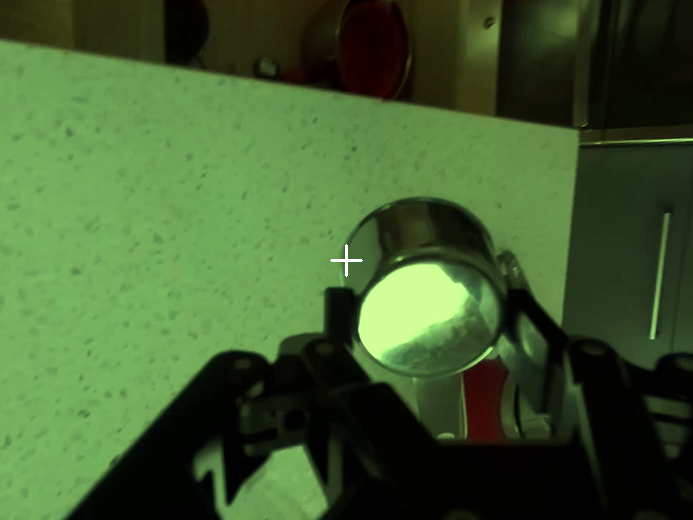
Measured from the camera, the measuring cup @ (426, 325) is 15.6 cm away.
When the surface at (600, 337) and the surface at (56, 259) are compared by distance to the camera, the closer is the surface at (56, 259).
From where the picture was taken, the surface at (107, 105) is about 18.2 cm away.
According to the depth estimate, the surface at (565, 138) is 41.7 cm from the camera.
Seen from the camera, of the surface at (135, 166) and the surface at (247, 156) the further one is the surface at (247, 156).
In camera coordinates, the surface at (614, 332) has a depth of 151.4 cm.
